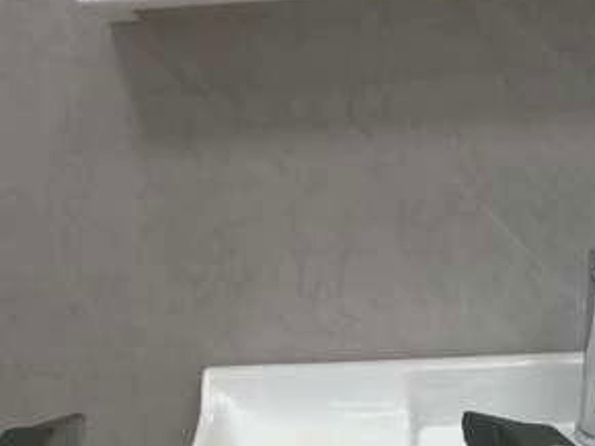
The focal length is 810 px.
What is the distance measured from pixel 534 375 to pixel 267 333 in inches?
2.45

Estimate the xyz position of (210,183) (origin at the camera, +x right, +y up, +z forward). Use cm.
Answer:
(-2.0, 0.9, 18.7)

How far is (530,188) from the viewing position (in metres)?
0.190

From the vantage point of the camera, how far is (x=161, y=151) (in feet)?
0.610

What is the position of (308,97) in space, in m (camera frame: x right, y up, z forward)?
(0.002, 0.028, 0.185)

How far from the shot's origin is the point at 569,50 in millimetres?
185

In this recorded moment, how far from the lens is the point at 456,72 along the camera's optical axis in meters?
0.185

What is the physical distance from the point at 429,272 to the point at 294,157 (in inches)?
1.64

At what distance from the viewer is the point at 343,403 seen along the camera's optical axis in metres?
0.187

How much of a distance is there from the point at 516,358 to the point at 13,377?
0.121 metres

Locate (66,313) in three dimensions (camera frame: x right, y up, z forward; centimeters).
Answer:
(-5.6, -2.2, 19.1)

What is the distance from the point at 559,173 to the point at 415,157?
3.3 centimetres

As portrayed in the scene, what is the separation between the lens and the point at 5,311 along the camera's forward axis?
7.51 inches

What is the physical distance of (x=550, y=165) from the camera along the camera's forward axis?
189 mm

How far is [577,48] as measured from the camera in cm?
18.5

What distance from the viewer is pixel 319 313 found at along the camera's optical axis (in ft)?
0.631

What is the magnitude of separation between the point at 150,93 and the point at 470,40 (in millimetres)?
73

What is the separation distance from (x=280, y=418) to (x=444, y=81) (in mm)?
85
